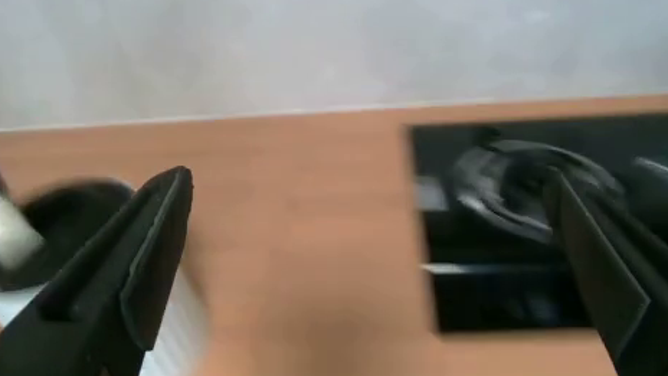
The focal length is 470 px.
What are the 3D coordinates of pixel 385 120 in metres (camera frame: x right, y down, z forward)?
(0.096, -0.125, 0.878)

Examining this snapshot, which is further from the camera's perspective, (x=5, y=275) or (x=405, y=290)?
(x=405, y=290)

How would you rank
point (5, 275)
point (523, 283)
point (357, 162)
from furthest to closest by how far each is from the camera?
point (357, 162)
point (523, 283)
point (5, 275)

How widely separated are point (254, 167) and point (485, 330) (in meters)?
0.447

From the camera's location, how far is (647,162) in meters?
0.711

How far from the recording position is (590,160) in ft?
2.378

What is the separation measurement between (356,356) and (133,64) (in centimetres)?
67.4

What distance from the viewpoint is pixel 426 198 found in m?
0.690

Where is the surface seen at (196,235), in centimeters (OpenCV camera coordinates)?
(-19.6, 6.9, 67.1)

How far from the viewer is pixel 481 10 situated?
2.571 ft

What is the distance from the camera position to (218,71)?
869 mm

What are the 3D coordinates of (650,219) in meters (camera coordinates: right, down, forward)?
(0.412, 0.041, 0.604)

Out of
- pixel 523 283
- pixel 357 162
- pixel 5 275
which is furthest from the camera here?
pixel 357 162

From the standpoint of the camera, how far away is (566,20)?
0.792 metres

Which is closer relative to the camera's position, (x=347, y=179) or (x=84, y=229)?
(x=84, y=229)

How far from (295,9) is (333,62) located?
0.373ft

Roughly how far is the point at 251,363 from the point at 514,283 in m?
0.322

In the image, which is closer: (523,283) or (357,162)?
(523,283)

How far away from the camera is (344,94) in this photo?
2.923 feet

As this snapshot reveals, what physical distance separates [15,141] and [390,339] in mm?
867

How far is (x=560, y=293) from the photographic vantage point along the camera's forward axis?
54.5cm

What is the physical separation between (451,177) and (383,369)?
33.4cm

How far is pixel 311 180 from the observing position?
750mm
